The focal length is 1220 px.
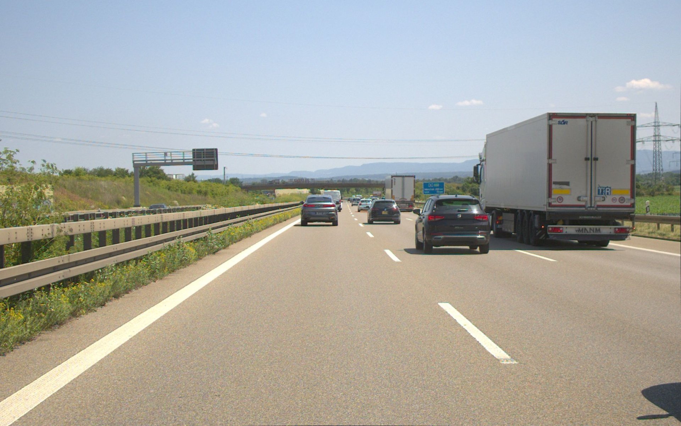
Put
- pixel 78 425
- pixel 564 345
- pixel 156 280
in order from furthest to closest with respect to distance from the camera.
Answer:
pixel 156 280 > pixel 564 345 > pixel 78 425

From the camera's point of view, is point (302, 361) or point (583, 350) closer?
point (302, 361)

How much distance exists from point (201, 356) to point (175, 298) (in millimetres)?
6619

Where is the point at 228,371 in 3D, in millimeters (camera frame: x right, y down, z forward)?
(-962, 1421, 10662)

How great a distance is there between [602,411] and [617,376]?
1672 mm

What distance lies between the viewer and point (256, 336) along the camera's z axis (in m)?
13.6

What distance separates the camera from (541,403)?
9069 mm

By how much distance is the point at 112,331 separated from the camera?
13908 mm

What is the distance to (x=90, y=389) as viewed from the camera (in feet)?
32.0

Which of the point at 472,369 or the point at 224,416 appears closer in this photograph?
the point at 224,416

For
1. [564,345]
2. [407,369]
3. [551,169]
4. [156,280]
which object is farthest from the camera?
[551,169]

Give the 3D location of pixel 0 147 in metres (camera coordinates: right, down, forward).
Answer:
(-4.53, -0.82, 16.29)

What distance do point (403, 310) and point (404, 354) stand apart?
4.59 meters

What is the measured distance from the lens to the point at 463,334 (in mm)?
13629

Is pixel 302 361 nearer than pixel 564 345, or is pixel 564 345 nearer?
pixel 302 361

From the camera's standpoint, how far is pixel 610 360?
11456mm

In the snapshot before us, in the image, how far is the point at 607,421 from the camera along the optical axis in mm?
8362

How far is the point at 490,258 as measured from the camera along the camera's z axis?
3004cm

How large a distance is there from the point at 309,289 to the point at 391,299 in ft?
7.48

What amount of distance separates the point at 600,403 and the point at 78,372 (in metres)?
4.50

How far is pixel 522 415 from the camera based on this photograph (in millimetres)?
8684

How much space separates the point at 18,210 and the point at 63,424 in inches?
307

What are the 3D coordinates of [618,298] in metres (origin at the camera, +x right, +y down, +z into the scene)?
(4.27, 1.36, 18.56)
